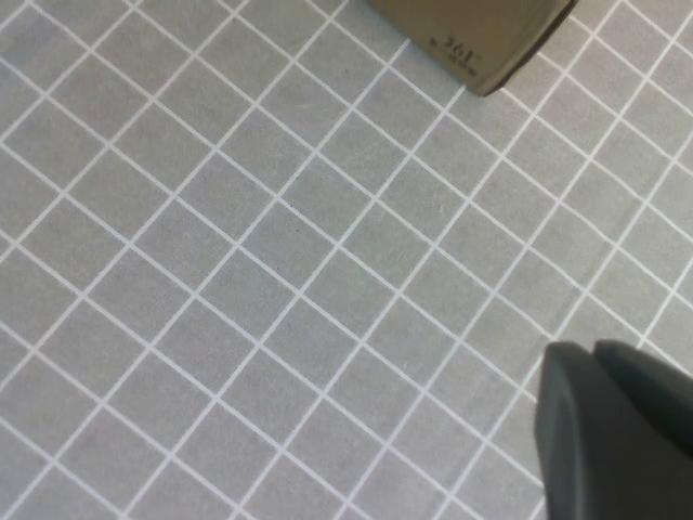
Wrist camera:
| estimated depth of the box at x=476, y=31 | 386 mm |
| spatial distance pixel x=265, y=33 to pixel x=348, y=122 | 79 mm |
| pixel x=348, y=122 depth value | 421 mm |
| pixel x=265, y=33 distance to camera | 423 mm |
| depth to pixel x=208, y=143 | 403 mm |
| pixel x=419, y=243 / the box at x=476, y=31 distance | 130 mm |
